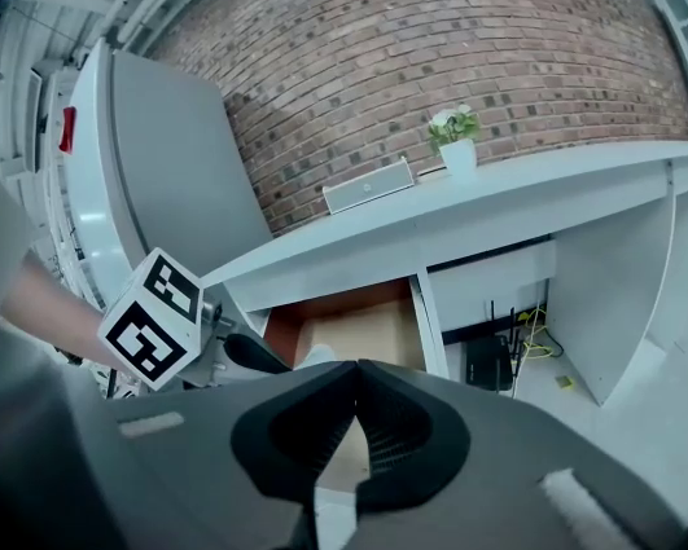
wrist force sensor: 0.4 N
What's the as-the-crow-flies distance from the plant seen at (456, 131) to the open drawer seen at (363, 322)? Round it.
The actual distance between the plant seen at (456, 131) and the open drawer seen at (363, 322) is close to 43 centimeters.
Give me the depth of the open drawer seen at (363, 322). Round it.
The distance from the camera to the open drawer seen at (363, 322) is 38 centimeters.
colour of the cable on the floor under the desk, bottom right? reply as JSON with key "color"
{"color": "yellow"}
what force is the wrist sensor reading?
0.4 N
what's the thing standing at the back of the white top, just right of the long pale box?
a small potted plant
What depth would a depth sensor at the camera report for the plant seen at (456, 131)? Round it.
The distance between the lens and the plant seen at (456, 131) is 29 centimeters.
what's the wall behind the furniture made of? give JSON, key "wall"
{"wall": "brick"}
